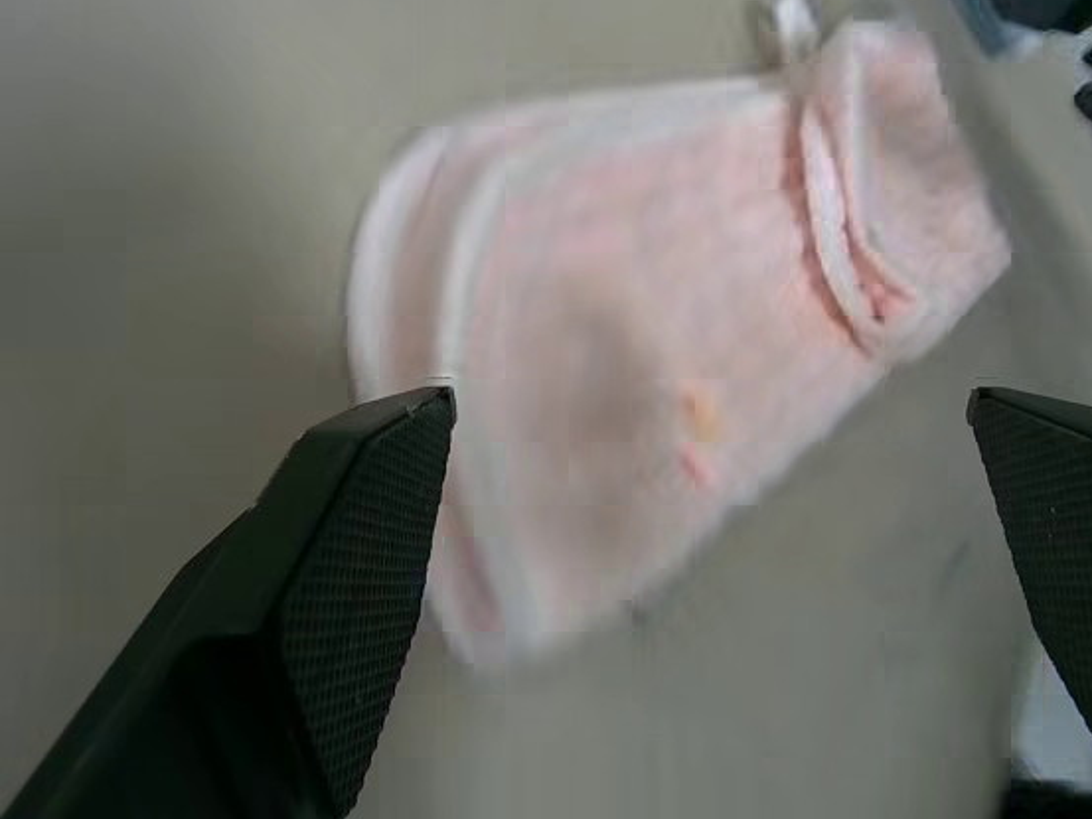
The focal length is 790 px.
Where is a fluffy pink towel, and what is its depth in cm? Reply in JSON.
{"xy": [656, 283], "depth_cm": 20.8}
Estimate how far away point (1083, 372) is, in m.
0.45
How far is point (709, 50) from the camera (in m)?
0.27
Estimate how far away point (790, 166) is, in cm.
26.9
